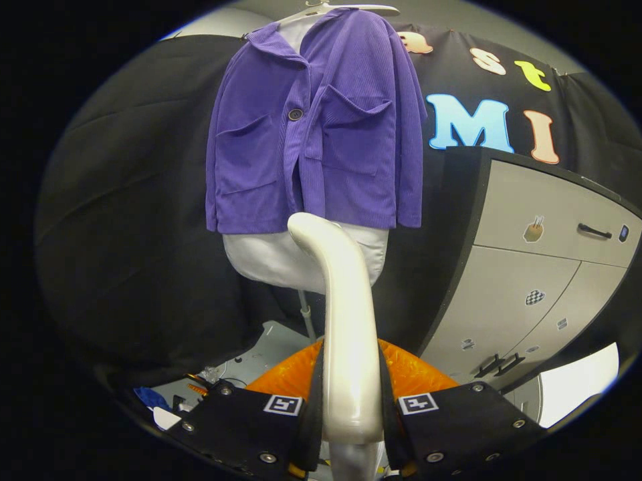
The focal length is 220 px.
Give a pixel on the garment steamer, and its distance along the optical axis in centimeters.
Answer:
[346,321], 11.5 centimeters

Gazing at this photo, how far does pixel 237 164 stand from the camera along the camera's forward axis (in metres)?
0.337

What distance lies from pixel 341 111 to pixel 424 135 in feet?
1.888

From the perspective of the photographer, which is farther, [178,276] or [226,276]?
[226,276]

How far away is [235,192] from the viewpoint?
1.144 ft

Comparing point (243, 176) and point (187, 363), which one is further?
point (187, 363)

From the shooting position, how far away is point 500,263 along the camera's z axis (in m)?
0.251

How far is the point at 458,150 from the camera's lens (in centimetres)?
30.1

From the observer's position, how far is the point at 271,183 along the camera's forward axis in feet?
1.052

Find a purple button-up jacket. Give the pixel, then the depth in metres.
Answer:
[315,127], 0.256 metres

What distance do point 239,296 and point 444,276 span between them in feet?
3.453

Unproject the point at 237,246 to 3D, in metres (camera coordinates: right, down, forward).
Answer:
(-0.162, 0.011, 0.400)

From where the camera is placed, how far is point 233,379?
1.003 metres

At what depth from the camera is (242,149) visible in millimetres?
327

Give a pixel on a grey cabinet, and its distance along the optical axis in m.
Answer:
(537, 267), 0.222 m

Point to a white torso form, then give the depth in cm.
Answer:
[279, 257], 37.0 cm

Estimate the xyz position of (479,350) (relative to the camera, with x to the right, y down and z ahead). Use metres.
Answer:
(0.349, 0.287, 0.338)

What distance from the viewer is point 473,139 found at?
0.560 metres

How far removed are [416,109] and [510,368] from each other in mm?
705

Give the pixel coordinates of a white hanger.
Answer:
(374,10)

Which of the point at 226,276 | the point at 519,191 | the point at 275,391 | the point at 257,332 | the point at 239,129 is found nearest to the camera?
the point at 275,391

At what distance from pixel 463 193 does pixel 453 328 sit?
0.956 feet
